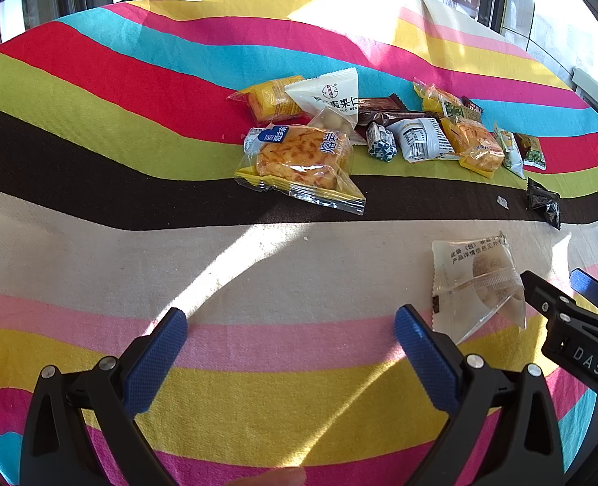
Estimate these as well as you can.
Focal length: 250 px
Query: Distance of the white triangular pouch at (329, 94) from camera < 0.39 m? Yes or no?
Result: yes
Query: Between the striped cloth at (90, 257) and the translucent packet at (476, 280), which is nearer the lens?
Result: translucent packet
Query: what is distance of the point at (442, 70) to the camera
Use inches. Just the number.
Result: 9.5
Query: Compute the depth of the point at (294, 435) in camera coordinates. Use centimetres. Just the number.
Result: 8.2
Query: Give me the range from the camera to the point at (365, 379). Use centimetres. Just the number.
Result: 9.7
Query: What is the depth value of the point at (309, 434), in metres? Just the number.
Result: 0.083
